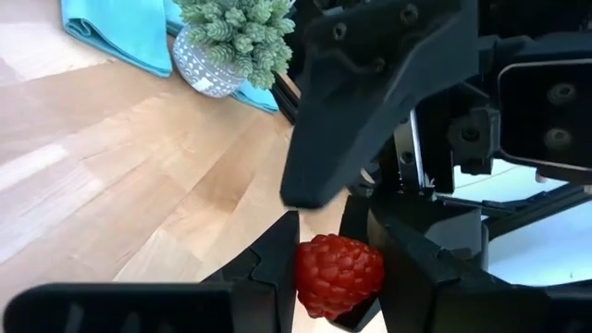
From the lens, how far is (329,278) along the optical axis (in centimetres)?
8.2

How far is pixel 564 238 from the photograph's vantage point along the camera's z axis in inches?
96.82

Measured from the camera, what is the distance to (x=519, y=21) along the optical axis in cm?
16.4

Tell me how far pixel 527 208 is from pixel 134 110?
66.5cm

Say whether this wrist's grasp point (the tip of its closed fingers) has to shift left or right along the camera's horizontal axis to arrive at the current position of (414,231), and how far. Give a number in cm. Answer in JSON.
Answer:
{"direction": "right", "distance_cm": 2.2}

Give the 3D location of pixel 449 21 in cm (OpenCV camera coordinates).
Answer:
(5.1, -5.0, 10.1)

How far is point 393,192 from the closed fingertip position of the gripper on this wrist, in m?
0.060

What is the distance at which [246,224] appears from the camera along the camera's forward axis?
32.3 cm

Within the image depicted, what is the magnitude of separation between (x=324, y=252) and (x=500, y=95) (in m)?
0.107

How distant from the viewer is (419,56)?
0.099 m

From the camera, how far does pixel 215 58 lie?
313mm

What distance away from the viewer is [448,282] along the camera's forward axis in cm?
5.8

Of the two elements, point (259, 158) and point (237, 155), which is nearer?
point (237, 155)

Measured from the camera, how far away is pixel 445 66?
10.3 centimetres

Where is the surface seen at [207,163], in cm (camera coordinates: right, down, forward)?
(-9.9, -0.7, 32.5)

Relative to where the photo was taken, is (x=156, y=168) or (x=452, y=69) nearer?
(x=452, y=69)

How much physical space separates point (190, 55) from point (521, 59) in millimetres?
319

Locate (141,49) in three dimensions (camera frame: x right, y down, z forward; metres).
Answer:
(-0.169, -0.129, 0.318)

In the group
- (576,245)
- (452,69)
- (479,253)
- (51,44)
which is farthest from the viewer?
(576,245)

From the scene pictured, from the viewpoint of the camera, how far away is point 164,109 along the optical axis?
1.036 ft

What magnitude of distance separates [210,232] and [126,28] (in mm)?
235

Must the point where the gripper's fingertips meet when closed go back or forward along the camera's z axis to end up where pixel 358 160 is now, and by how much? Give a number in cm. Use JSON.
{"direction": "back", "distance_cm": 2.1}

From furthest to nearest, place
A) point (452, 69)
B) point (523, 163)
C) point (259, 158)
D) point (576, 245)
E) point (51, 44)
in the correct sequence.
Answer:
point (576, 245) > point (259, 158) > point (51, 44) > point (523, 163) > point (452, 69)

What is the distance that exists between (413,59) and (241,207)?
0.266 metres

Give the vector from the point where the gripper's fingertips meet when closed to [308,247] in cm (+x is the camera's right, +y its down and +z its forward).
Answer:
(-0.7, 0.4, -2.3)

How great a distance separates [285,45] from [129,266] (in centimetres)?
30.1
